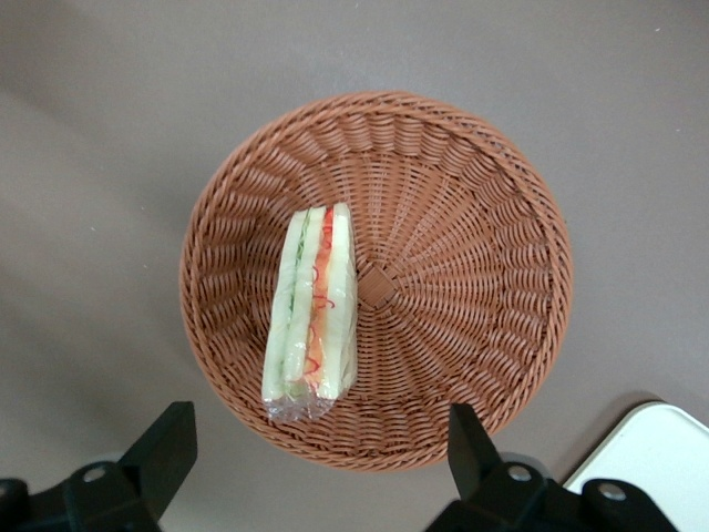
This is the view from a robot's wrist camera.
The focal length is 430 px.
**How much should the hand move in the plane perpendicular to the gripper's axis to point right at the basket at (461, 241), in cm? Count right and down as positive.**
[9.7, -4.6]

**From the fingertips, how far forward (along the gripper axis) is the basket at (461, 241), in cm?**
19.4

